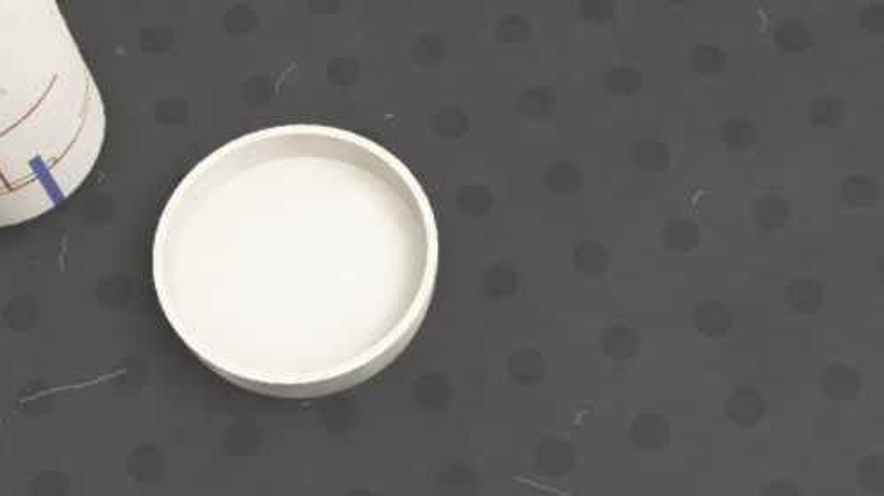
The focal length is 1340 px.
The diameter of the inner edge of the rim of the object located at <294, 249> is 3.4 inches.
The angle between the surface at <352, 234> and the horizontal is 0 deg.
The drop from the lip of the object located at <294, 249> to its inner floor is 0.6 inches.
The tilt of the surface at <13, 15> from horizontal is 90 deg.
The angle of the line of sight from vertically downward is 25 deg.
